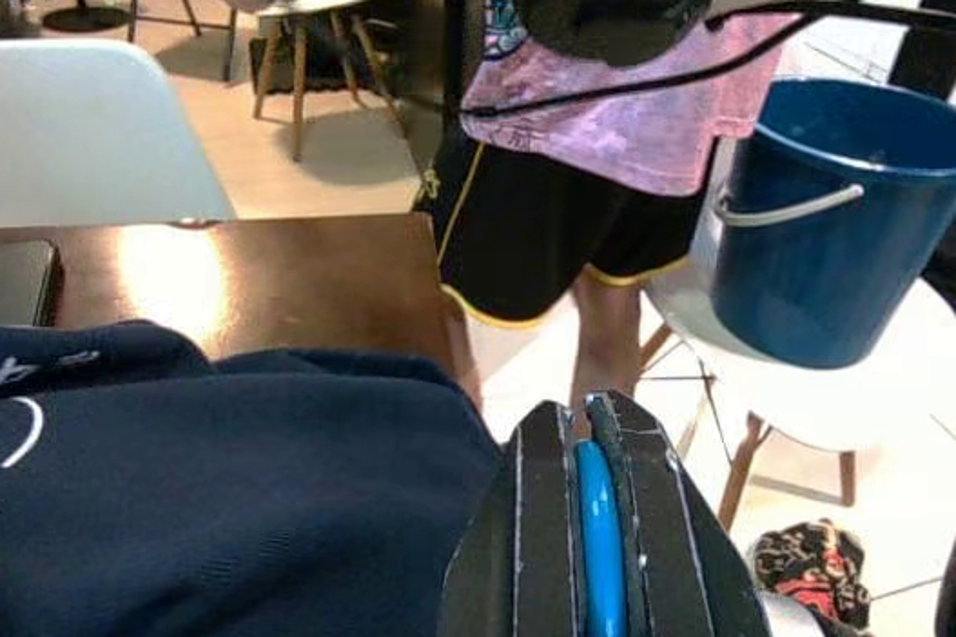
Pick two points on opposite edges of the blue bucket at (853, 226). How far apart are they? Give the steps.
Physical size ≈ 23.9 cm
Edge pixels: (738, 167), (925, 263)
Size in the image = √((925 − 738)² + (263 − 167)²) = 210 px
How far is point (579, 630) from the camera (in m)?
0.07
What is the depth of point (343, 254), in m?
0.53
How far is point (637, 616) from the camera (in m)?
0.07
